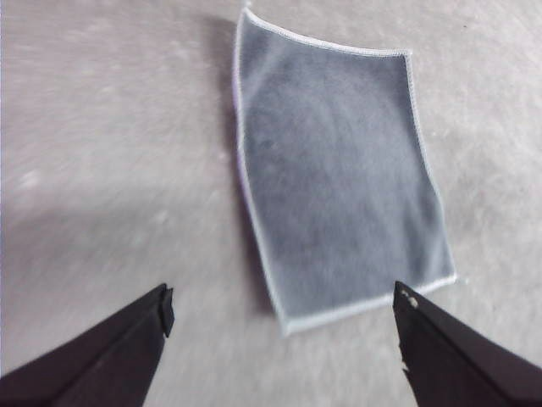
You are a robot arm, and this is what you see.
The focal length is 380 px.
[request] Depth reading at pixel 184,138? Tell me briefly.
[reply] I'd estimate 28.4 cm.
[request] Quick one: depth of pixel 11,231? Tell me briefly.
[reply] Approximately 21.4 cm.
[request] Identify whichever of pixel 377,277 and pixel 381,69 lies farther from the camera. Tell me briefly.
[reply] Pixel 381,69, it's more distant.
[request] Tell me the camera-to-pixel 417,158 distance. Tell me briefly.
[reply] Roughly 41.8 cm from the viewpoint.
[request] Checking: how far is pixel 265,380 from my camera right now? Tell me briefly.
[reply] Pixel 265,380 sits about 26.2 cm away.
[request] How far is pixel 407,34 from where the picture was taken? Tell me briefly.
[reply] Estimated at 48.1 cm.
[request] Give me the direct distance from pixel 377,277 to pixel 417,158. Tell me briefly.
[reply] I get 15.3 cm.
